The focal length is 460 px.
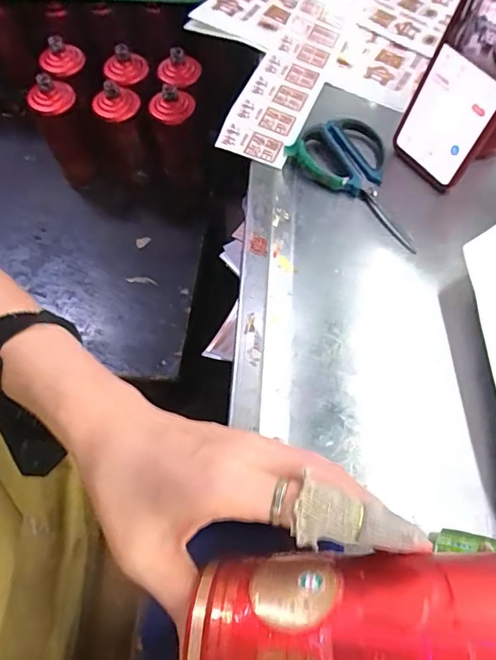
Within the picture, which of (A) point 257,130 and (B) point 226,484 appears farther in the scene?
(A) point 257,130

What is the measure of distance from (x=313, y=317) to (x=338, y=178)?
0.156 metres

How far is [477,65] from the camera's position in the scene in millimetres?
412

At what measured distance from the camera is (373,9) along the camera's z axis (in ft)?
2.042

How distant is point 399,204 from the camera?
479mm

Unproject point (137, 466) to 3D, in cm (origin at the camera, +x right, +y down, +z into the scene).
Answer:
(-5.3, 6.6, 21.7)

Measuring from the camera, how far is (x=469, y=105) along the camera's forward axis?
0.423 metres

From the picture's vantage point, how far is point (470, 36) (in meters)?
0.410

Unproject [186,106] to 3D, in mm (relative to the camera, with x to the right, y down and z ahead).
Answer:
(-101, -375, 860)

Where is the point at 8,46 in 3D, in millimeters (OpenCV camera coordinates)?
(-492, -576, 1084)

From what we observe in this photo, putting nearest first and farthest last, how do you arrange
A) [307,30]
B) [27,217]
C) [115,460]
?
1. [115,460]
2. [307,30]
3. [27,217]

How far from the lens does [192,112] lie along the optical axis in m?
0.871

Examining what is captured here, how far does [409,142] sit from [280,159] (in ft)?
0.424

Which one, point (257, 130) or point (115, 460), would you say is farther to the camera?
point (257, 130)

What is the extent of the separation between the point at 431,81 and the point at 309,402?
321 mm

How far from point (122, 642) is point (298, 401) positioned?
0.218 meters

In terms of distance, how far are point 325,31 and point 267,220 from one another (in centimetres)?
30.2

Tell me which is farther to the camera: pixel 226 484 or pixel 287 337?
pixel 287 337

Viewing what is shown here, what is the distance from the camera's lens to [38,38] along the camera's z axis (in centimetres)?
106.6

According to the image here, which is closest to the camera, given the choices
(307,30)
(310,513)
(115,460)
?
(310,513)

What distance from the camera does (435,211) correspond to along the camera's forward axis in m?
0.465

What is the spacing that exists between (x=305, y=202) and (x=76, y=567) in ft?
1.227

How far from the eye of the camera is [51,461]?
301mm
